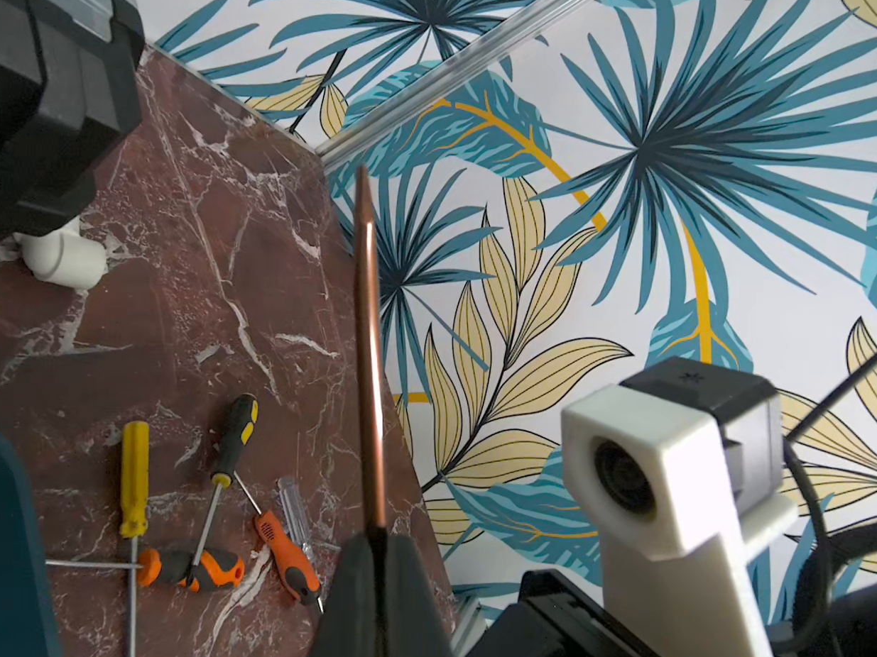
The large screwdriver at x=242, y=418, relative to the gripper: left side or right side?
Left
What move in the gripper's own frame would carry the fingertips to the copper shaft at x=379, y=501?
Right by 0.0 centimetres, then up by 2.9 centimetres, then back by 1.2 centimetres
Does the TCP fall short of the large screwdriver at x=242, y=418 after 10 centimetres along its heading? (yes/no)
Yes
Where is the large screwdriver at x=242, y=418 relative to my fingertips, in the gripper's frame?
Left by 11.4 centimetres, then down by 19.3 centimetres, then forward by 25.6 centimetres
